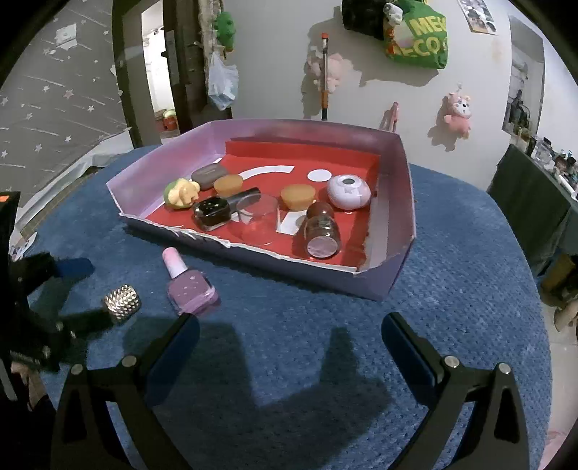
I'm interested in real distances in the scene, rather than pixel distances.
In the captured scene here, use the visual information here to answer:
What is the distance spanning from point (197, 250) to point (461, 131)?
4.329 ft

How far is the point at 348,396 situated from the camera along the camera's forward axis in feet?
0.365

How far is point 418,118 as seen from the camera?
0.919 m

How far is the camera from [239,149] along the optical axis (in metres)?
0.342

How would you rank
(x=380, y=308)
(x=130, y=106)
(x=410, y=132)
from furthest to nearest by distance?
(x=130, y=106)
(x=410, y=132)
(x=380, y=308)

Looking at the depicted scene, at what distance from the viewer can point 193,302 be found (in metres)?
0.143

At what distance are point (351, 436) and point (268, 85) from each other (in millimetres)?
1531

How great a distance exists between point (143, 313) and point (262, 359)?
11.1 centimetres

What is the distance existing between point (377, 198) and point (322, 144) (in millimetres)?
122

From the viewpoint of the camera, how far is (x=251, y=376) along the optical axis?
0.407 feet

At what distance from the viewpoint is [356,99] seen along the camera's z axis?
994 millimetres

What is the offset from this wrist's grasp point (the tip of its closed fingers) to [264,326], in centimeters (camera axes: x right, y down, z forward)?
(-1.9, 1.6, 2.0)

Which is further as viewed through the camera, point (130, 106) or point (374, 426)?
point (130, 106)

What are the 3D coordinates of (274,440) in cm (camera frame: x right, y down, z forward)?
(-0.9, 11.1, 9.4)

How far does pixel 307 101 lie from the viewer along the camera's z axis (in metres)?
1.105

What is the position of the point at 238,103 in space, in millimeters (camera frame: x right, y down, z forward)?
(-348, -1016, 1250)

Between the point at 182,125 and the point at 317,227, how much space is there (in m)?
0.812

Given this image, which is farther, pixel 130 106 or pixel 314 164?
pixel 130 106

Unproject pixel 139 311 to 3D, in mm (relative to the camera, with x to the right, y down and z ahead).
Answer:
(-130, 53, 156)

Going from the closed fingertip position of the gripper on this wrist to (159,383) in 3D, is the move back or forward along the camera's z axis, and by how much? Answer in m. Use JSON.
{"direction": "back", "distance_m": 0.068}

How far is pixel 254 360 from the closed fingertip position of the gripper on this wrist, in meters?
0.043

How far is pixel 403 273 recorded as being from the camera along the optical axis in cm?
17.5

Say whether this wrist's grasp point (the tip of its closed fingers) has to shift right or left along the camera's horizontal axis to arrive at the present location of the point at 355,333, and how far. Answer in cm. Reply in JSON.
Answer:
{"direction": "right", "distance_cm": 4.5}

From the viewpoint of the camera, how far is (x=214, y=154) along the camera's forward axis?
1.221ft

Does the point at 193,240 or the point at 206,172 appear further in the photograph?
the point at 206,172

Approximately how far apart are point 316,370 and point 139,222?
0.699ft

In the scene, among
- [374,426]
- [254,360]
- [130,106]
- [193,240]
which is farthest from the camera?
[130,106]
